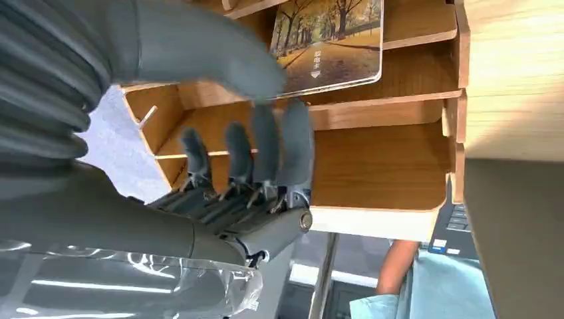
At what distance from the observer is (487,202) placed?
0.765 ft

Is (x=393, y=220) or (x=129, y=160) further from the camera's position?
(x=129, y=160)

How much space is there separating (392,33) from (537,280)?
0.531ft

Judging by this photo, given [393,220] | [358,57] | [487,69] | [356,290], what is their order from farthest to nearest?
[356,290] > [393,220] > [487,69] > [358,57]

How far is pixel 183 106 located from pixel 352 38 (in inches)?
6.82

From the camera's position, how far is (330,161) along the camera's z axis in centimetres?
19.2

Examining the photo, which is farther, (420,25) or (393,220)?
(393,220)

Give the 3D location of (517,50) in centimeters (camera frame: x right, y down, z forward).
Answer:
(17.1, -8.1, 20.7)

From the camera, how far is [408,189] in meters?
0.157

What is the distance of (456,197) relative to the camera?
0.145m

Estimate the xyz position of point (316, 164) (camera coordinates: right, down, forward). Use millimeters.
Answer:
(23, 2, 195)

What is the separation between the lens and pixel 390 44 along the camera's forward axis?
0.406 ft

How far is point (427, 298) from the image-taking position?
69.1 cm

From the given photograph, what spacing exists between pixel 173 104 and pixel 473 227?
25.4 cm

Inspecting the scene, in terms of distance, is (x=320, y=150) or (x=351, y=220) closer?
(x=320, y=150)

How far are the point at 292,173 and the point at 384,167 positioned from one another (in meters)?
0.066

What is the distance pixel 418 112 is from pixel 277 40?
9.8 centimetres

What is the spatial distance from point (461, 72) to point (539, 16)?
13.1 cm

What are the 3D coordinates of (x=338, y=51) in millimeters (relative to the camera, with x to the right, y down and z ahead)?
(25, -49, 127)

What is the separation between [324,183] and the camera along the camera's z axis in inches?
7.16

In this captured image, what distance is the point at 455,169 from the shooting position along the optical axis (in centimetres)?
14.1

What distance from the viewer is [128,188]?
301.1 centimetres

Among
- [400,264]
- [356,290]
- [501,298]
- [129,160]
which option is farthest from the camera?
[356,290]
